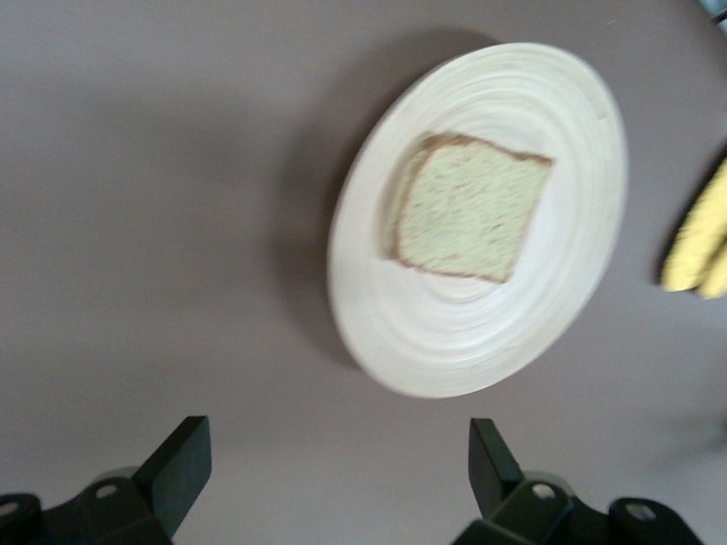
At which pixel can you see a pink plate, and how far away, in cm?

Pink plate not found.

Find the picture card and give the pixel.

No picture card visible.

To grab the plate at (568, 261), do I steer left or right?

Right.

